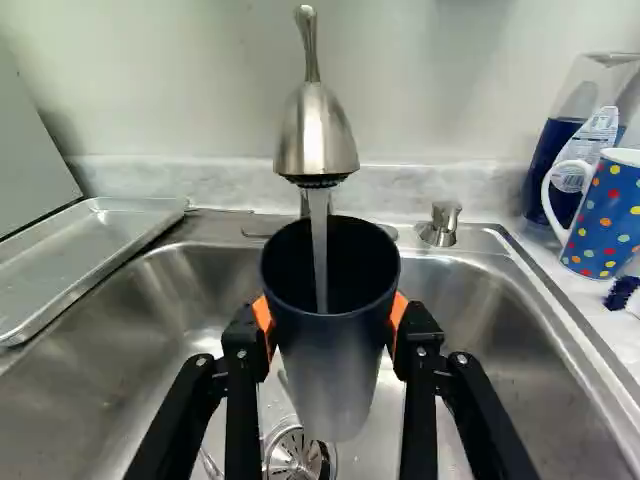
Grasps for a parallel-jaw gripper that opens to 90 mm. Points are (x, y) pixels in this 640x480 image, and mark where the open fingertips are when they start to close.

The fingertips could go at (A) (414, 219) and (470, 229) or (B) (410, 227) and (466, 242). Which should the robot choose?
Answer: A

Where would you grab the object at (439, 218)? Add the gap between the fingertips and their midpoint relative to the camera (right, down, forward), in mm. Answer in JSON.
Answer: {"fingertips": [[416, 216], [469, 228]], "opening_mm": 78, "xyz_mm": [176, -46, 375]}

